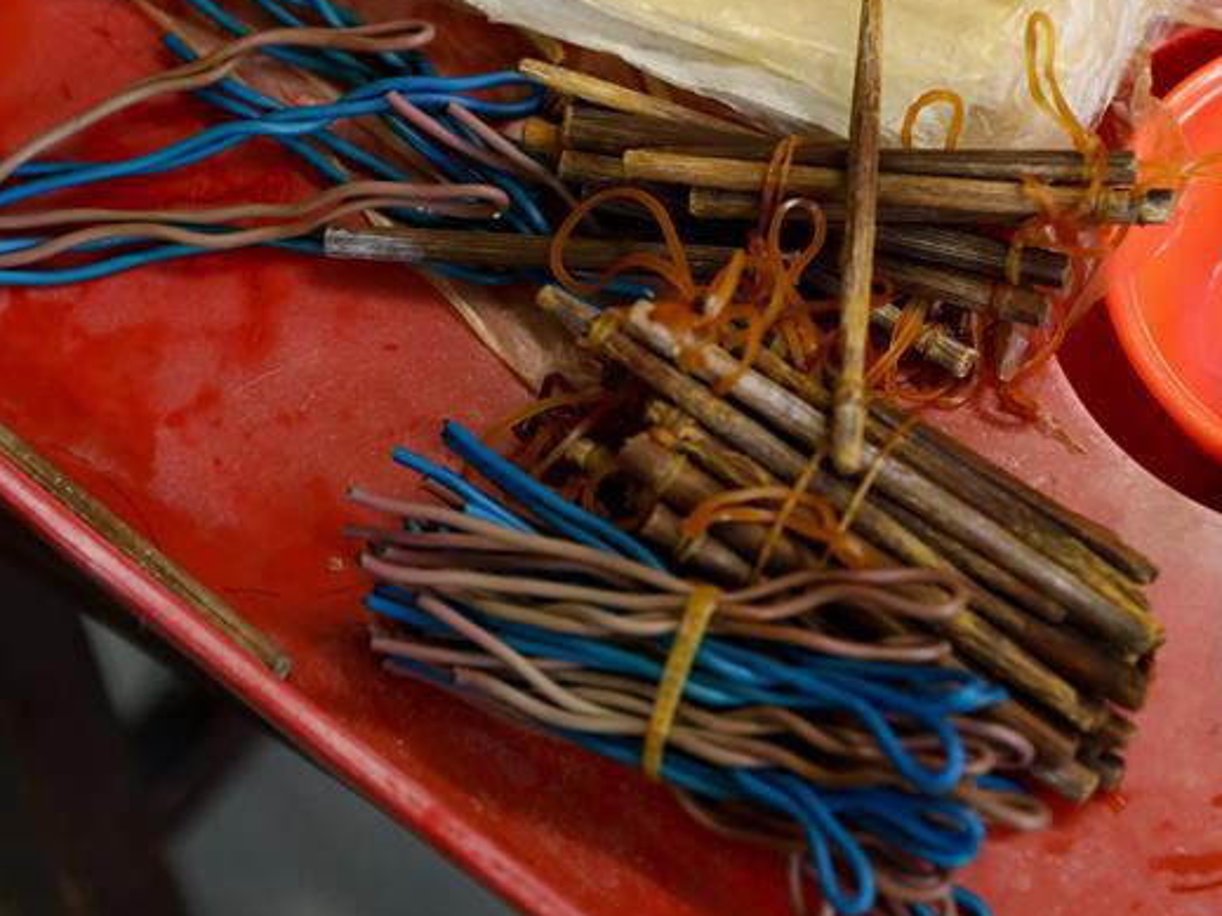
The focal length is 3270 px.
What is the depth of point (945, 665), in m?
0.630
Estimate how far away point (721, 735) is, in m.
0.637
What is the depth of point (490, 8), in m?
0.715
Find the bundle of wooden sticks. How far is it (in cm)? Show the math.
Position in the image: (900, 509)
Edges: (538, 297), (1150, 674)
Span in pixels = sqrt((1150 - 538)^2 + (674 - 297)^2) = 719 px
True span: about 14.3 cm
Distance = focal length * true span / span in pixels = 3270 * 14.3 / 719 = 65.0 cm
